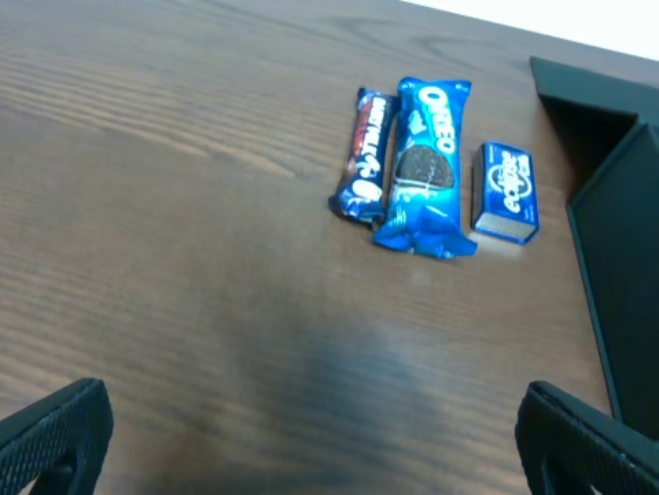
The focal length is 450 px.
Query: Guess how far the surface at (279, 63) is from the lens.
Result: Approximately 15.7 in
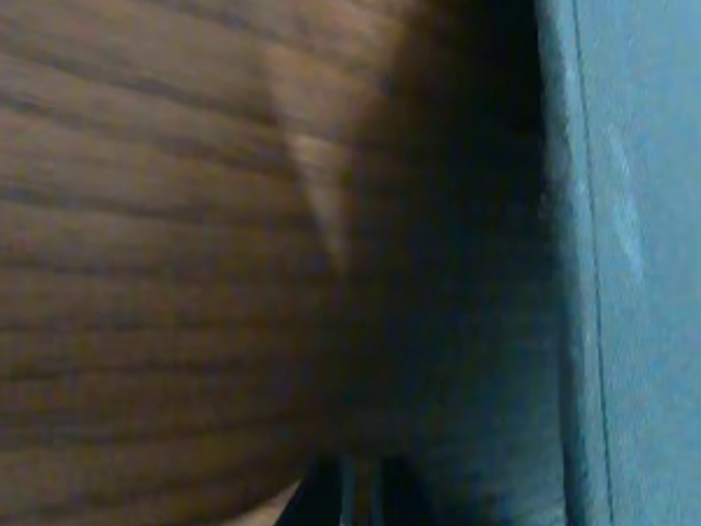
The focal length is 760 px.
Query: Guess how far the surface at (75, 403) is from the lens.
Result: Approximately 2.9 in
